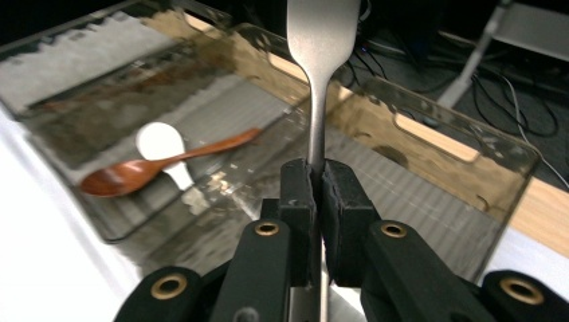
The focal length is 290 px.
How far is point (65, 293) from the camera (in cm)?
23.7
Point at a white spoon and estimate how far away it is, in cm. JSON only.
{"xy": [159, 137], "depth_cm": 31.9}
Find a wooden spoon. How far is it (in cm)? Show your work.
Pixel: (113, 181)
Edges: (84, 191), (258, 133)
Apparent span = sqrt((258 - 84)^2 + (191 - 133)^2) = 183 px
Physical span ≈ 17.6 cm
Distance from the camera = focal length * physical span / apparent span = 290 * 17.6 / 183 = 27.9 cm
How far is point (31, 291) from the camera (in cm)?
23.9
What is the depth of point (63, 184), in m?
0.306
